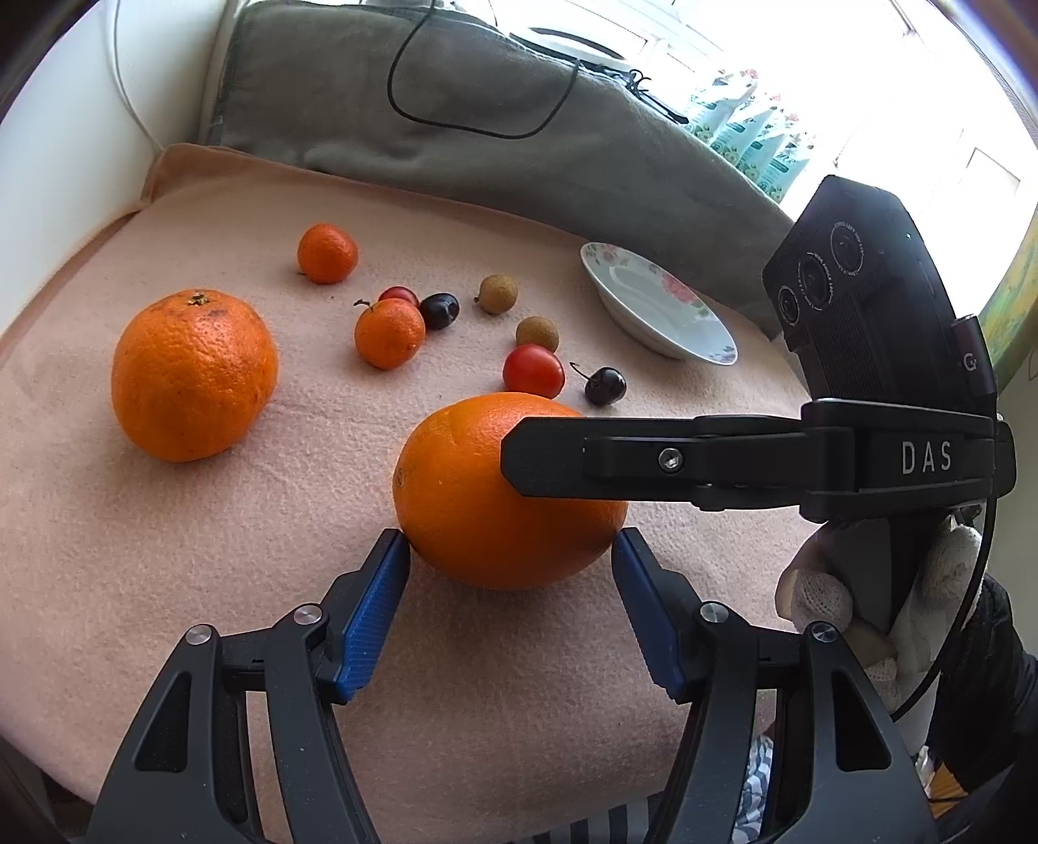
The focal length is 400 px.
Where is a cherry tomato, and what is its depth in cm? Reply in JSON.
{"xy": [535, 371], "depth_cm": 20.5}
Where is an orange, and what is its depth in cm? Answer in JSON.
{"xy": [462, 517], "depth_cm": 10.2}
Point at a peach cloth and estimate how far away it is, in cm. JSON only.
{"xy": [506, 716], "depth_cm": 11.0}
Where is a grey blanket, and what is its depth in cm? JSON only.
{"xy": [610, 171], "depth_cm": 32.6}
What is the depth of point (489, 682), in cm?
11.6
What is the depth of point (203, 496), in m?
0.12
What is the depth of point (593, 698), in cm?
12.3
